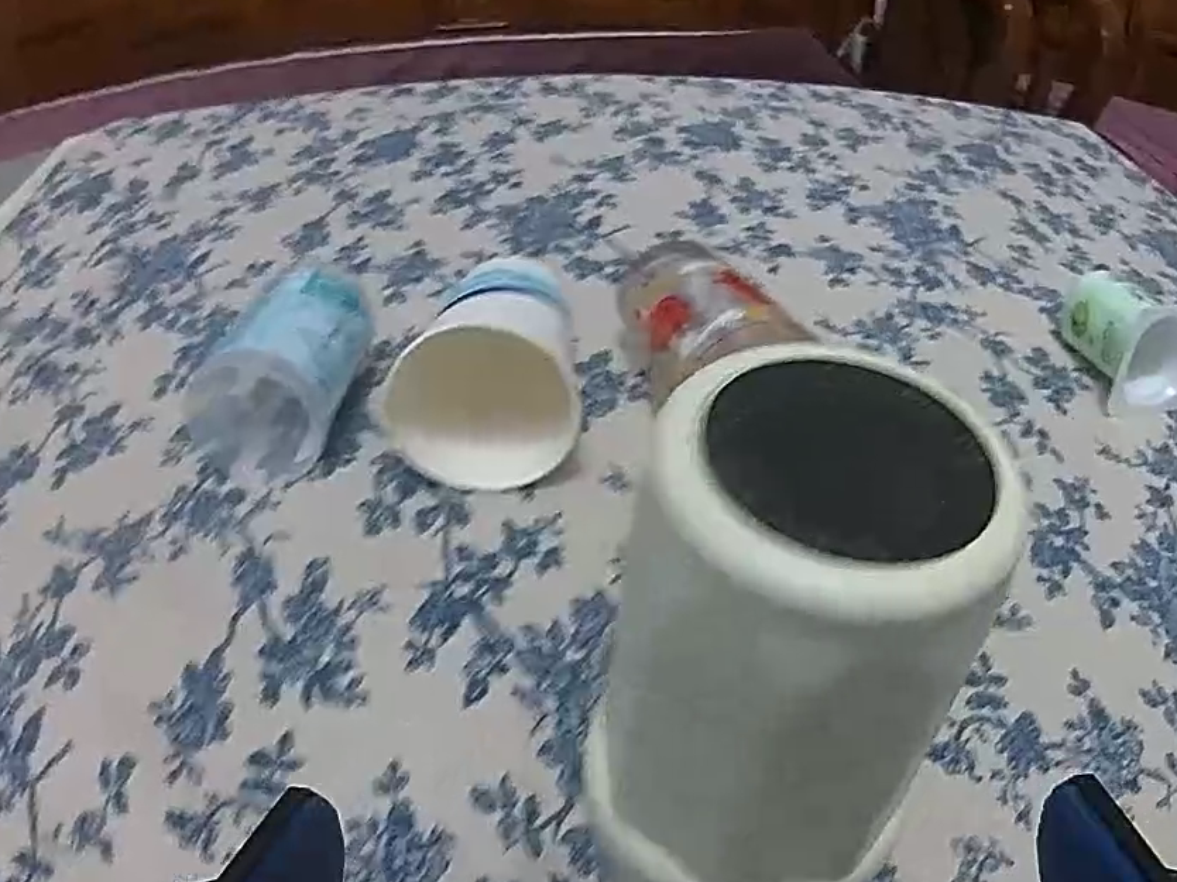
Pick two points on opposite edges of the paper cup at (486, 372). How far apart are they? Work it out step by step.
True size ≈ 6.8 cm
Edge pixels: (428, 326), (576, 444)
Size in the image = √((576 - 428)² + (444 - 326)²) = 189 px
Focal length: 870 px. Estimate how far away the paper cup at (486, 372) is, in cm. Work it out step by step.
Depth = focal length · true size / size in the image = 870 · 6.8 / 189 = 31.3 cm
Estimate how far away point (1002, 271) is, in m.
0.489
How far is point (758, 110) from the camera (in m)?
0.636
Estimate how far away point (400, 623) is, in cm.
27.5
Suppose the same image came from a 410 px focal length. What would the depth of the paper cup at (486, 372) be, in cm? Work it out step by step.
Depth = focal length · true size / size in the image = 410 · 6.8 / 189 = 14.8 cm
